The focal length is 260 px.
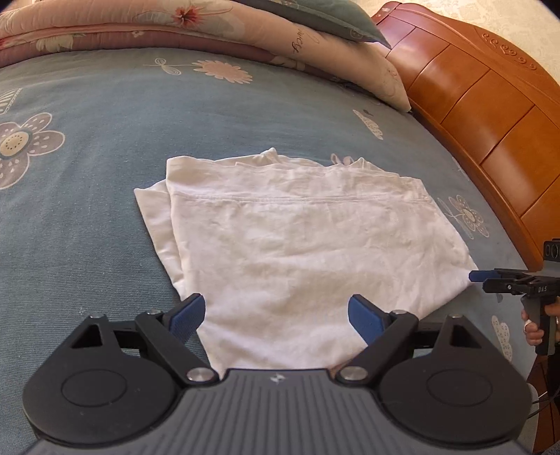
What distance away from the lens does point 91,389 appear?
44 mm

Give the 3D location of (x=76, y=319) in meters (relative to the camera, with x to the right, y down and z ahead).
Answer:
(-0.160, 0.066, 0.153)

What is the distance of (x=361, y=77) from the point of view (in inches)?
30.83

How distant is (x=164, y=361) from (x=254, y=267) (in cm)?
17.8

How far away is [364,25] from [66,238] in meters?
1.028

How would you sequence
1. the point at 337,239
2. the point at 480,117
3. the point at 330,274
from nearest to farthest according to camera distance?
1. the point at 330,274
2. the point at 337,239
3. the point at 480,117

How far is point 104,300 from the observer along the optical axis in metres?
0.173

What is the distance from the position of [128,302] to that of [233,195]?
162mm

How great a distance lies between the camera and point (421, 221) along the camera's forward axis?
0.407 meters

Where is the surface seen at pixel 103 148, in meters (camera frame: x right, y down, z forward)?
(-0.218, -0.109, 0.261)

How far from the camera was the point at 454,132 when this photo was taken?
32.92 inches

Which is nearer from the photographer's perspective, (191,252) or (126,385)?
(126,385)

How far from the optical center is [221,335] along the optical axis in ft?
0.646

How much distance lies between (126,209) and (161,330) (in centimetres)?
19.4

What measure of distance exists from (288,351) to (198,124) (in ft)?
1.076

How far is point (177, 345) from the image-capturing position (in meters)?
0.074

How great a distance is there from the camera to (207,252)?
0.230 m

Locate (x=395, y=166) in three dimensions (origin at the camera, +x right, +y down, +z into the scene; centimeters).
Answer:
(26.4, -15.5, 52.7)

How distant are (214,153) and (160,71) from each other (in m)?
0.306

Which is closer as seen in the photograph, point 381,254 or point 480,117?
point 381,254

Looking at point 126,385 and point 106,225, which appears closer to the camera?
point 126,385

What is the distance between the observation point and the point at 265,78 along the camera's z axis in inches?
22.92

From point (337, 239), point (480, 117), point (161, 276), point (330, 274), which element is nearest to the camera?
point (161, 276)
